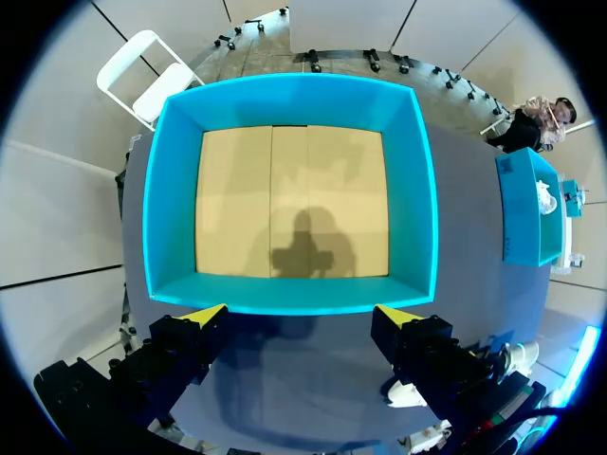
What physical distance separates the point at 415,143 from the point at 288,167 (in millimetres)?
214

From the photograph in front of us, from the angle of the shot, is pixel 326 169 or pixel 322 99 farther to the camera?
pixel 326 169

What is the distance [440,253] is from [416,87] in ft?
5.389

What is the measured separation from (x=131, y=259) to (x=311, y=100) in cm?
50.2

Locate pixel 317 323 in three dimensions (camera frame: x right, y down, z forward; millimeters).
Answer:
(28, 170, 344)

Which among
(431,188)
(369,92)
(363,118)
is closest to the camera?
(431,188)

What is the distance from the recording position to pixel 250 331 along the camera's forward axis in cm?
34.3

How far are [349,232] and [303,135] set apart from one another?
0.645ft

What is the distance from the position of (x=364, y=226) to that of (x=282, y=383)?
0.371 metres

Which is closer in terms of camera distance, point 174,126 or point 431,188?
point 431,188

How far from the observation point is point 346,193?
0.340m

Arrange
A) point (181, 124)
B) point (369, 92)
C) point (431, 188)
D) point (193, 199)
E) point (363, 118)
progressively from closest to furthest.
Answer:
1. point (431, 188)
2. point (369, 92)
3. point (181, 124)
4. point (363, 118)
5. point (193, 199)

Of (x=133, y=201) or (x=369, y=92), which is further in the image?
(x=133, y=201)

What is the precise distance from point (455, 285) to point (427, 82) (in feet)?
5.984

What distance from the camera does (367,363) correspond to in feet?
1.128

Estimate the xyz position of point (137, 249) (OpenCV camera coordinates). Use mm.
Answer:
(-373, 40, 343)

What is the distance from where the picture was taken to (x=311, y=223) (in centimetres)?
33.9

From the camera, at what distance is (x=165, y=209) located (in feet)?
0.804

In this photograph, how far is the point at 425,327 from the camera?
0.064 m

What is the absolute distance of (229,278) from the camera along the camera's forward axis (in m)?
0.321

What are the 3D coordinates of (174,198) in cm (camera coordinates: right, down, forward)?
(-20.1, -5.3, 26.9)

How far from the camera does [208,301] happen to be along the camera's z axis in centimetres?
20.7

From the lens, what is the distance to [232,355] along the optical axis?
34.3 centimetres
